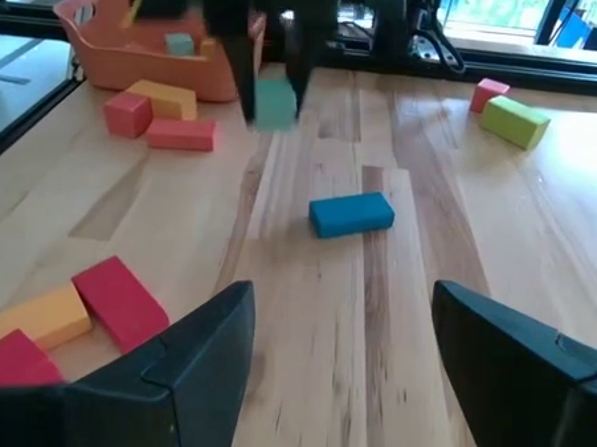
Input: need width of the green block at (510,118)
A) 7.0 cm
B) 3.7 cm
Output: B
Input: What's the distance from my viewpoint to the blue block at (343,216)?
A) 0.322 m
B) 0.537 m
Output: A
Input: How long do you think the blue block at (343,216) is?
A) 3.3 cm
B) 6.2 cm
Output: B
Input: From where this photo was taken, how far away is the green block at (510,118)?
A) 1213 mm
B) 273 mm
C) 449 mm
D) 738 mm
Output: C
